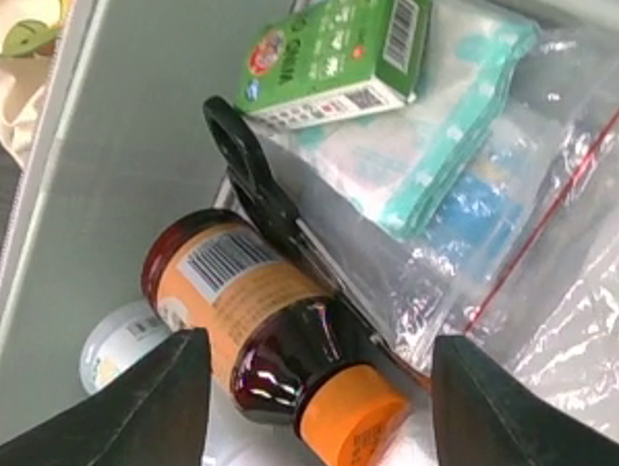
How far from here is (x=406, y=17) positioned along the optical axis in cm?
21.9

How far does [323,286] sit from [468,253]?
0.052 m

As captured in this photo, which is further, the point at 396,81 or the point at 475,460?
the point at 396,81

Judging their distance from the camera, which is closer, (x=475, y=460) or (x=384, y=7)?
(x=475, y=460)

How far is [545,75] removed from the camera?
200mm

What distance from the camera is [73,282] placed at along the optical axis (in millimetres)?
289

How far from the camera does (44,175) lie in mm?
265

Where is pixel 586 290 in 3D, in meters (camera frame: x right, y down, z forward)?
(0.063, 0.013, 0.183)

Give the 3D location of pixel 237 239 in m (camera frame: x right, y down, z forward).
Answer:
(-0.023, 0.002, 0.262)

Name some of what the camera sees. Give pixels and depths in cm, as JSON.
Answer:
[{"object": "orange cap", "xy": [352, 421], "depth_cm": 21.5}, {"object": "green box", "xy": [342, 48], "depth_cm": 21.9}]

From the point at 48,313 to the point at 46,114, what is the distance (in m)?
0.074

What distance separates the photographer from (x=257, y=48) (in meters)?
0.247

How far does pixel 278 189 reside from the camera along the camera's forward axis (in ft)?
0.806

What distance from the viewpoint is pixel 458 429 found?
116 millimetres

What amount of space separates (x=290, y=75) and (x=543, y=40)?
70 millimetres

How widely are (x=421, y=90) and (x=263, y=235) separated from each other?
0.271 ft

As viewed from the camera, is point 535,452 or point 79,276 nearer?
point 535,452

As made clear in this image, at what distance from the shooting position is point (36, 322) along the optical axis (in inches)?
11.35
